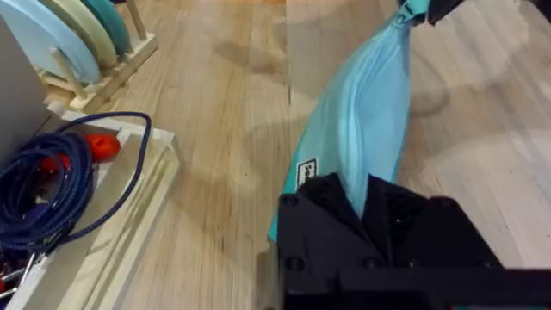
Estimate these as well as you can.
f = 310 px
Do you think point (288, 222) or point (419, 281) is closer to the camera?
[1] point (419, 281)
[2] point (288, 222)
[1]
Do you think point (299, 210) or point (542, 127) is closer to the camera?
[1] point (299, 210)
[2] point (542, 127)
[1]
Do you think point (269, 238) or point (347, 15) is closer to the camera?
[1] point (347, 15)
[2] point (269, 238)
[2]
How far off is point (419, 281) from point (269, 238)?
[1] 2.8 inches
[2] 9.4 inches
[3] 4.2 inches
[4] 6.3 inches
[4]
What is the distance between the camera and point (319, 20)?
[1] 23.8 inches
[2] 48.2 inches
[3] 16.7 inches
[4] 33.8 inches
[3]
